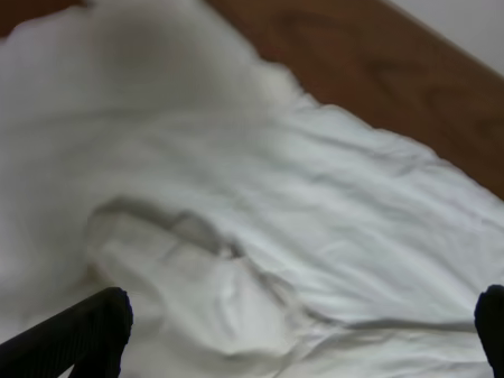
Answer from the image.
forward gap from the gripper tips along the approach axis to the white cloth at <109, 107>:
17.6 centimetres
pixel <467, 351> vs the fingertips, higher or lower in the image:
Lower
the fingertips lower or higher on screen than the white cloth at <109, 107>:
Lower
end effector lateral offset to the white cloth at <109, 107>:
Left 13.6 centimetres
